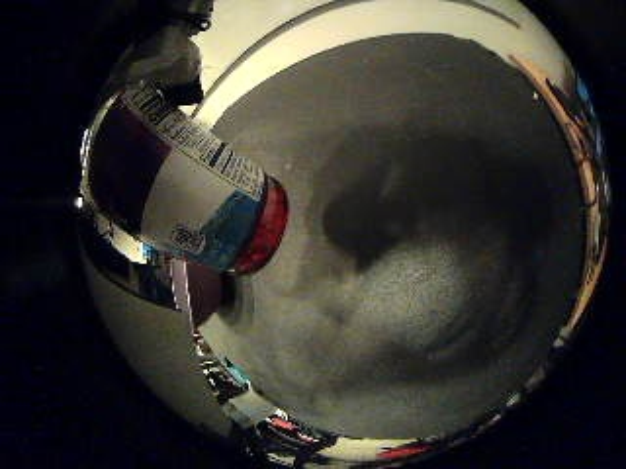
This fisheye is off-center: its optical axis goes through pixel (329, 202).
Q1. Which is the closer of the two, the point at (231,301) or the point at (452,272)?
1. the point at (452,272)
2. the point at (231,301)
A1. 1

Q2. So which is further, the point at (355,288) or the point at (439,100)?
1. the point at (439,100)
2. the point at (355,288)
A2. 1

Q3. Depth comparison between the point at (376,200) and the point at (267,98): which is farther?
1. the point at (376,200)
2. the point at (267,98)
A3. 2

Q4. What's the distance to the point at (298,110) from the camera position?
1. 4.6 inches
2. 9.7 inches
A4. 2

